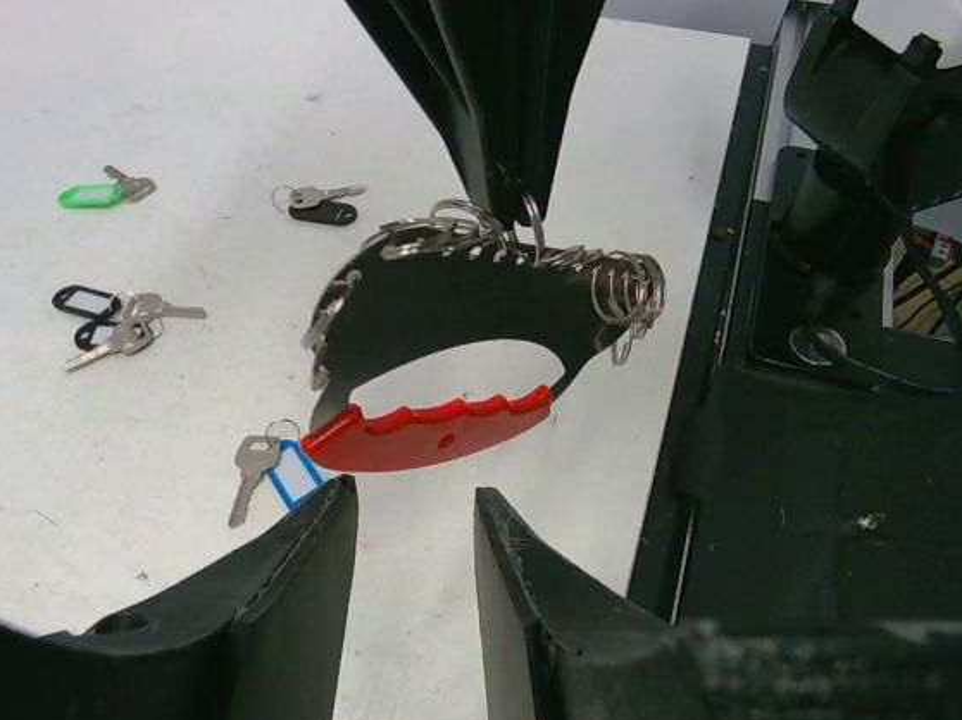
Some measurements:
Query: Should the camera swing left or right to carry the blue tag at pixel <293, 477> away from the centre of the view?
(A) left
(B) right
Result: B
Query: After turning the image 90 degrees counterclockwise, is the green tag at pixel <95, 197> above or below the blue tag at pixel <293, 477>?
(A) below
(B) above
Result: A
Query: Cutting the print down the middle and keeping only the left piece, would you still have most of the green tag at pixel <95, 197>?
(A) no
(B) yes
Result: B
